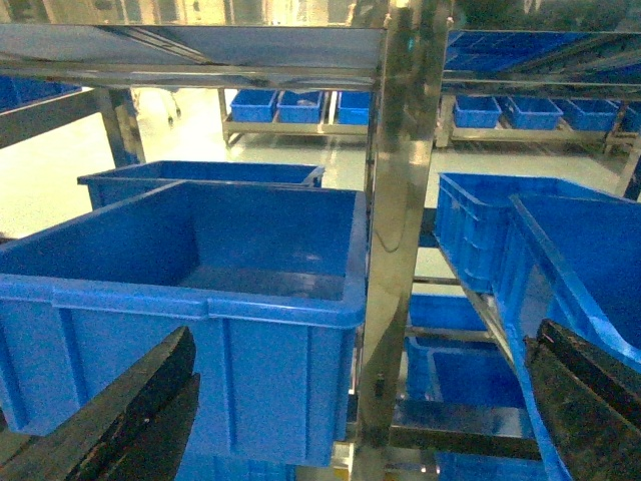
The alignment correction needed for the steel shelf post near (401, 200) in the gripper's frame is 5 centimetres to the right and 5 centimetres down.
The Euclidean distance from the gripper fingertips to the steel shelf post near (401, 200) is 22 centimetres.
